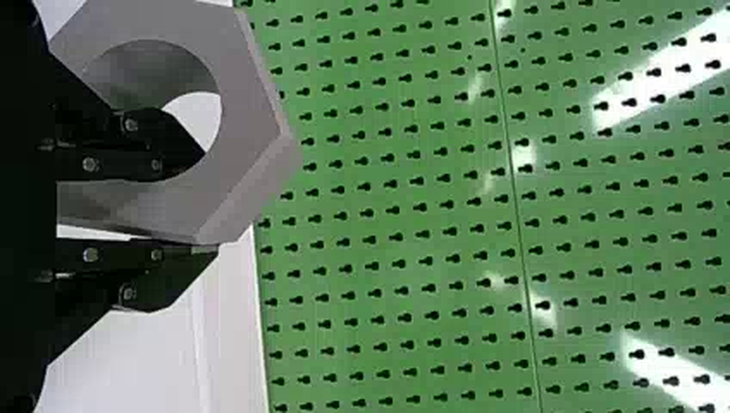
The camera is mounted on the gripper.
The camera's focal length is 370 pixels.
Tell me the distance from the camera to the spot at (331, 228). Answer in m.
=> 0.702
Tell me the distance from the camera to the spot at (574, 169). Answer in m.
=> 0.668
Tell me the distance from the camera to the spot at (329, 85). Answer in m.
=> 0.725
Tell me the distance from the camera to the spot at (197, 331). Answer in m.
=> 0.492
Tell me the distance from the camera to the spot at (436, 229). Answer in m.
=> 0.682
Tell me the distance from the camera to the spot at (594, 21). Answer in m.
=> 0.683
